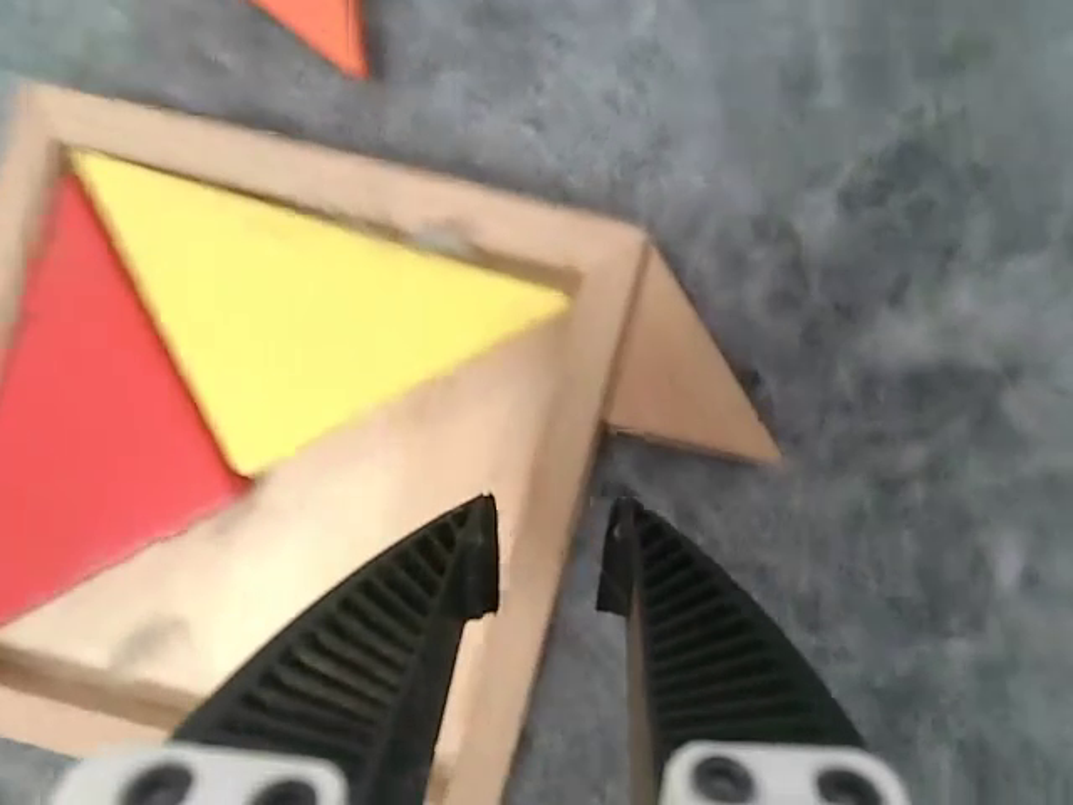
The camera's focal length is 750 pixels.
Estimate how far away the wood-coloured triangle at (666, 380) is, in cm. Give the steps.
Actual size ≈ 2.5 cm
Edges: (606, 418), (717, 349)
Apparent size = √((717 - 606)² + (418 - 349)²) = 131 px
Distance from the camera = focal length · actual size / apparent size = 750 · 2.5 / 131 = 14.3 cm
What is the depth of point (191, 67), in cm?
14.6
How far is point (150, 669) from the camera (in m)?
0.150
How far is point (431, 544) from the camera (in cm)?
11.5
